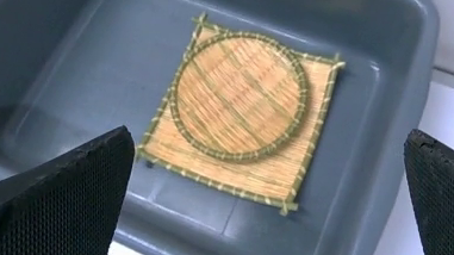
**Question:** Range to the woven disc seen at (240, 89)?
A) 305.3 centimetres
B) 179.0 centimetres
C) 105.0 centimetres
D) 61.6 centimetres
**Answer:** D

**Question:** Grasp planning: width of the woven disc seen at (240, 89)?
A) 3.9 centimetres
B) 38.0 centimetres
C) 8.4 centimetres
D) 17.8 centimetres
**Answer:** D

